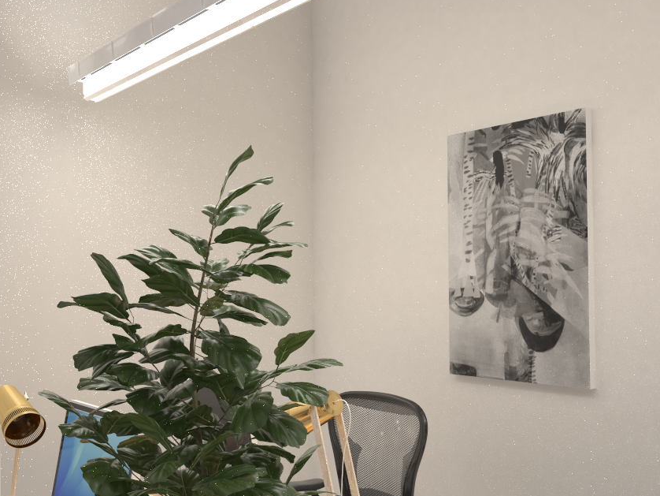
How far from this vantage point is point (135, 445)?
1233mm

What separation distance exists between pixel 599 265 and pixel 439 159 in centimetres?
102

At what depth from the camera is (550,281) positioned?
3.06 metres

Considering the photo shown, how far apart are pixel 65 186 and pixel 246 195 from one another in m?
1.04

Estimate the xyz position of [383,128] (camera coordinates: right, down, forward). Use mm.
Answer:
(300, -665, 3909)

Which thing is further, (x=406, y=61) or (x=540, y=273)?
(x=406, y=61)

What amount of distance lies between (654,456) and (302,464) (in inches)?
81.6

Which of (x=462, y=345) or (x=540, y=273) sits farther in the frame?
(x=462, y=345)

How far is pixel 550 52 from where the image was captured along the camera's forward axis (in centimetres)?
317

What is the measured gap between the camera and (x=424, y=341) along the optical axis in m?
3.63

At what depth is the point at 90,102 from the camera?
3396mm

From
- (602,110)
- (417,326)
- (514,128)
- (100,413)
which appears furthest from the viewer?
(417,326)

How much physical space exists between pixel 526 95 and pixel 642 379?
1349 millimetres

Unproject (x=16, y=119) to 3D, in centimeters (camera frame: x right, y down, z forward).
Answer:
(-142, -58, 315)

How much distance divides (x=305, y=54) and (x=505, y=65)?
144 centimetres

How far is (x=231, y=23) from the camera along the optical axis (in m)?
2.20

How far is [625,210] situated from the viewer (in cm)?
288

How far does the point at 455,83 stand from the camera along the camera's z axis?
3.55m

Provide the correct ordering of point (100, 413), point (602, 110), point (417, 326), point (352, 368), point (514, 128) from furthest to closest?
point (352, 368) > point (417, 326) > point (514, 128) > point (602, 110) > point (100, 413)

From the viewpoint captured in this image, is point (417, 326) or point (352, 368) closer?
point (417, 326)

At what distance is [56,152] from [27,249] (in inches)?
18.8

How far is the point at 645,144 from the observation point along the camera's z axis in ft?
9.30

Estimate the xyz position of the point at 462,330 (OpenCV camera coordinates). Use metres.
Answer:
(0.65, 0.40, 3.40)
